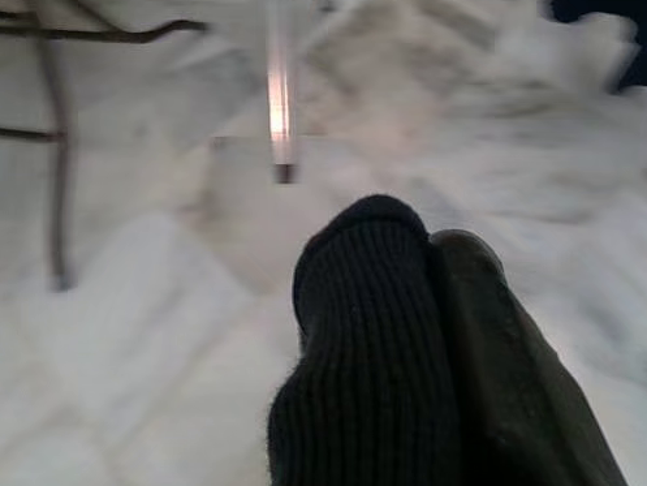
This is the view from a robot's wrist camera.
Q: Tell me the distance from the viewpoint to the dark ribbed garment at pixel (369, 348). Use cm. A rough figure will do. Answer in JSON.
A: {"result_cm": 6}
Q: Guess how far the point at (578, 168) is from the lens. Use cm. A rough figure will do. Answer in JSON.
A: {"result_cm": 83}
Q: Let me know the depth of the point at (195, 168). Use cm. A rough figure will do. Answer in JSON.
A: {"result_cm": 89}
